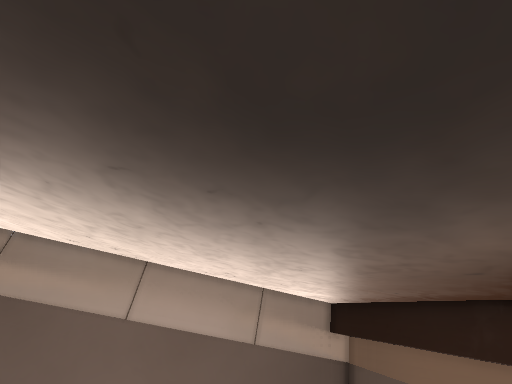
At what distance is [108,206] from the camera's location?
0.274 m

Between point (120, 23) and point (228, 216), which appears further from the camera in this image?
point (228, 216)

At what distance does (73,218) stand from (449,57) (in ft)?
1.397

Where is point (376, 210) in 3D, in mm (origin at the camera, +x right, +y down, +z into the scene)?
(80, 12, 169)

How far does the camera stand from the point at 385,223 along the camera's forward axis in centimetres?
18.4

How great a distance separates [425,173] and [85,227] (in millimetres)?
445

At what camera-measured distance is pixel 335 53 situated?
0.081 m

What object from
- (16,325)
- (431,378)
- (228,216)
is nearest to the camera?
(228,216)

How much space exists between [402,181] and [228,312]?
59.8 cm

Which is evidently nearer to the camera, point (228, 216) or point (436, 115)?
point (436, 115)

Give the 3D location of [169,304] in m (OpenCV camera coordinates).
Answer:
(-0.205, 0.267, 0.605)

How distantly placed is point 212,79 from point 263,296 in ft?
2.128

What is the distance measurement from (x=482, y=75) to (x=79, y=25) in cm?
13.3

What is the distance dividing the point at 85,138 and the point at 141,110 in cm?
5.9

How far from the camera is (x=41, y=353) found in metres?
0.516

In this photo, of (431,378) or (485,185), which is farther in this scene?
(431,378)

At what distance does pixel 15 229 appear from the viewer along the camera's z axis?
0.554 m

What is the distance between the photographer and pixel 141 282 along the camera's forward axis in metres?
0.609

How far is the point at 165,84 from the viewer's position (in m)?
0.105

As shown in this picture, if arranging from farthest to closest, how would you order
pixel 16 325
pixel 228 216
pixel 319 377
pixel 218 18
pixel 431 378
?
1. pixel 319 377
2. pixel 16 325
3. pixel 431 378
4. pixel 228 216
5. pixel 218 18

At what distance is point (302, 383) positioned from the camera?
60.7 centimetres

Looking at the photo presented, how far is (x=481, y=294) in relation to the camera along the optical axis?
1.027ft

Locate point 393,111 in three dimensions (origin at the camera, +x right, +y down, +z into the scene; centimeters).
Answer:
(5.2, -3.0, 9.6)
